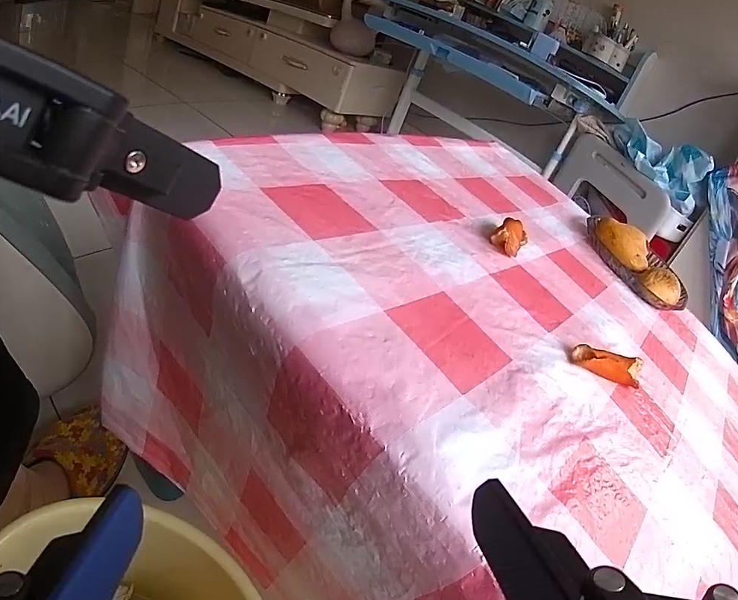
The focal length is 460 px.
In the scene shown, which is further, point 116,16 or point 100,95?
point 116,16

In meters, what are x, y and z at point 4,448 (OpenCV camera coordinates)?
(-0.276, 0.105, 0.254)

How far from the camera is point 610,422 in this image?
0.239m

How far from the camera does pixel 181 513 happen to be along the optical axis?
0.495 m

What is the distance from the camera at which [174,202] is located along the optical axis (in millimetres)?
116

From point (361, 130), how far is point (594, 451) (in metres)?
1.757

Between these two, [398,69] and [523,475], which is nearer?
[523,475]

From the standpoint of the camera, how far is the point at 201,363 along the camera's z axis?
26.0 centimetres

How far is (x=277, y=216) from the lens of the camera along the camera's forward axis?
25.6 centimetres

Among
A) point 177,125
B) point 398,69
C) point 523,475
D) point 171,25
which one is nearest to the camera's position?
point 523,475

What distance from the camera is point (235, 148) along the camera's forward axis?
0.304m

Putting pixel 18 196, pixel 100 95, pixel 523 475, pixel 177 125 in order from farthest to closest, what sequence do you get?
pixel 177 125 → pixel 18 196 → pixel 523 475 → pixel 100 95

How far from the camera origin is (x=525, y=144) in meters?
1.493

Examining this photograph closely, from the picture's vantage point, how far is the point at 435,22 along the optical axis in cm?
115.1

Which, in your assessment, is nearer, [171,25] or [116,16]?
[171,25]

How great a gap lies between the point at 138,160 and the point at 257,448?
184 mm

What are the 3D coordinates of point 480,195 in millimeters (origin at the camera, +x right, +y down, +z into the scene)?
(108, -102, 426)

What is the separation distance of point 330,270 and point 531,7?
159.3 centimetres

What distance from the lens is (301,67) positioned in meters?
1.619

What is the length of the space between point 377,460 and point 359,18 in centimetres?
170.4

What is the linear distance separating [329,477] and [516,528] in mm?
120

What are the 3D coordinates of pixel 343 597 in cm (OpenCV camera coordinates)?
(-1.0, 16.4, 21.7)

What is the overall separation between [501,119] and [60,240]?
1.476m
